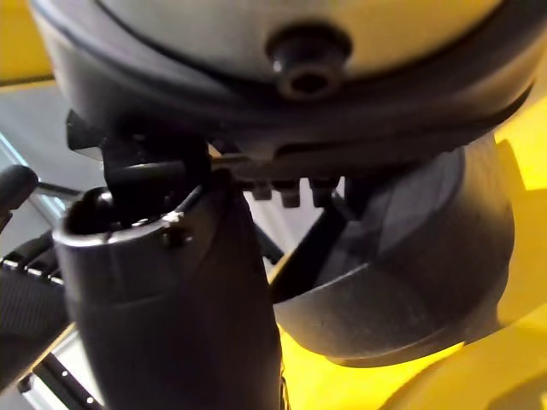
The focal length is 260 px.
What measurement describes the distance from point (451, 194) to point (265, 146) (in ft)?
0.27

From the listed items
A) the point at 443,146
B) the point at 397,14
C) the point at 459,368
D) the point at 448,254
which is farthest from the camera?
the point at 459,368

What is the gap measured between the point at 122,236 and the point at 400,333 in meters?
0.10

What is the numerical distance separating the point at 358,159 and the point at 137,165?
5.5 centimetres

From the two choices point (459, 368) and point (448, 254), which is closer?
point (448, 254)

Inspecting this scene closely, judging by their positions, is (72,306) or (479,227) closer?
(72,306)

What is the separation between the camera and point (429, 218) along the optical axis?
0.324ft

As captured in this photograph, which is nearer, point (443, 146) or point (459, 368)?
point (443, 146)

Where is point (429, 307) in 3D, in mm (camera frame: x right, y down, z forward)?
(56, 36, 96)

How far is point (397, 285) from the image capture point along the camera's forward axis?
96mm

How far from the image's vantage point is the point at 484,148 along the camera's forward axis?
12.2cm

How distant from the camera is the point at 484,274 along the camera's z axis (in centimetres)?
10.1

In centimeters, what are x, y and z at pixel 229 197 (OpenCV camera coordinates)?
(-1.3, -0.3, 6.6)

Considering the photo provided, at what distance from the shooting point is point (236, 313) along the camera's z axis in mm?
64

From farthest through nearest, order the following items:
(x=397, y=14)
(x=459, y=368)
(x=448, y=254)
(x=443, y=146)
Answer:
(x=459, y=368), (x=448, y=254), (x=443, y=146), (x=397, y=14)

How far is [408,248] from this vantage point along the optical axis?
95mm

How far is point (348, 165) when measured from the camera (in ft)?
0.24

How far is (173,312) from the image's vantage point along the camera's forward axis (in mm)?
54

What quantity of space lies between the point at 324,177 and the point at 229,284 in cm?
4.3

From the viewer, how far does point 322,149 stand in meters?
0.07

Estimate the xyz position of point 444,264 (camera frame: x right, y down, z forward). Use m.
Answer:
(0.061, 0.021, 0.096)
